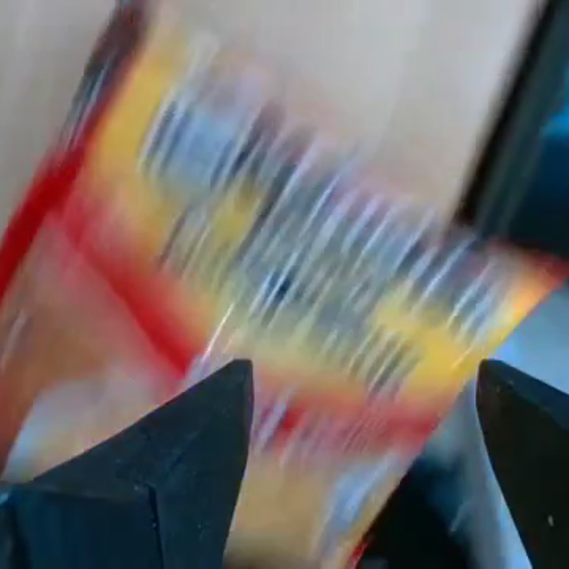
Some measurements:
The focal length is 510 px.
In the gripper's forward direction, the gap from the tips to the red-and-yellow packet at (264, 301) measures 5.1 centimeters.
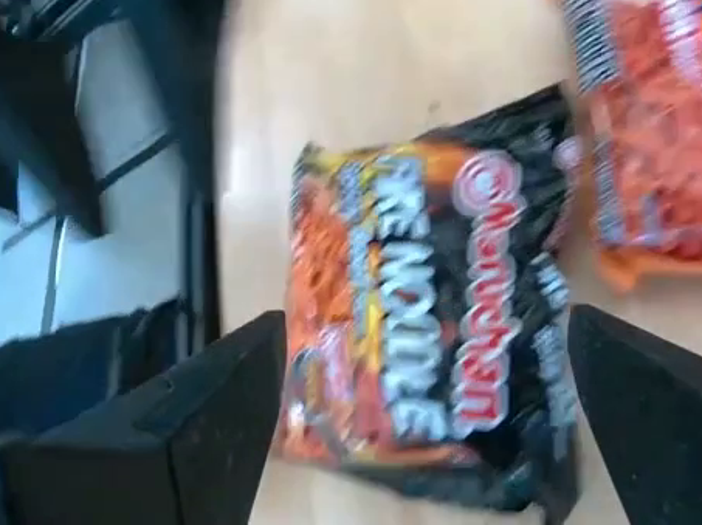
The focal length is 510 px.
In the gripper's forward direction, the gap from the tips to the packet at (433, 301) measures 5.0 centimeters.
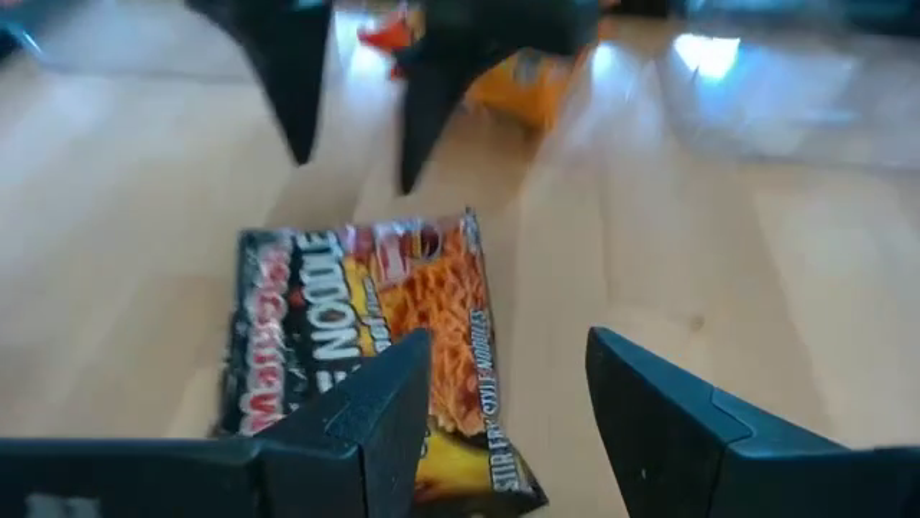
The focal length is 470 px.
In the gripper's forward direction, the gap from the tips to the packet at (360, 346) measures 6.4 centimeters.
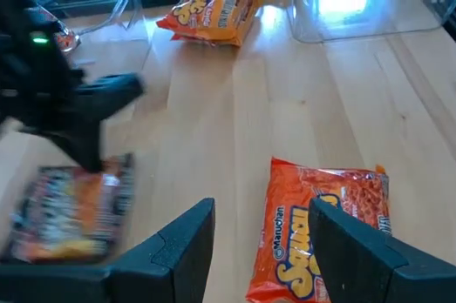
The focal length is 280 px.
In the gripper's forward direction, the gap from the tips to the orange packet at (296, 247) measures 9.8 centimeters.
